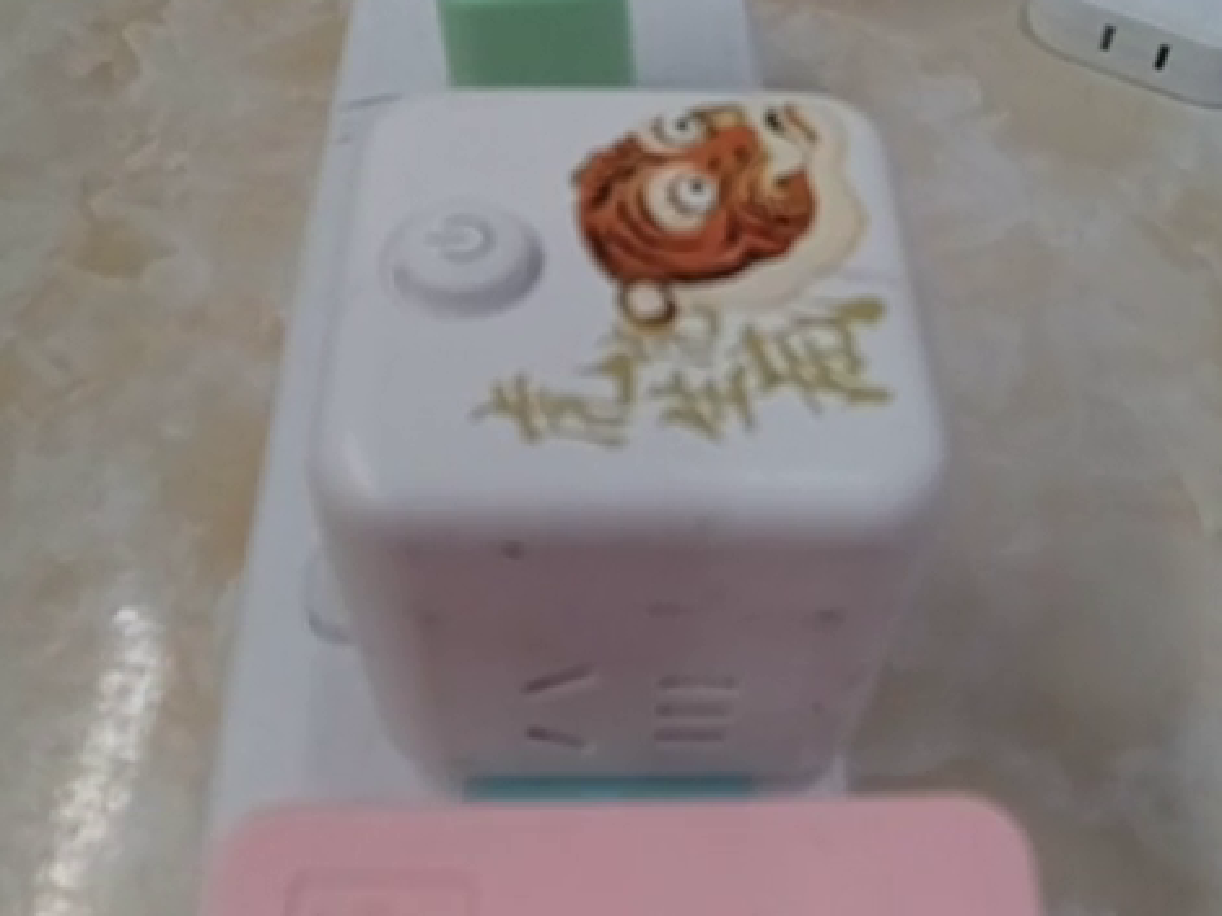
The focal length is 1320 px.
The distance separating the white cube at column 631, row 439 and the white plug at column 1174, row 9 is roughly 22.4cm.
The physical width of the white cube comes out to 5.2cm.
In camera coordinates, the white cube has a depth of 10.6cm.
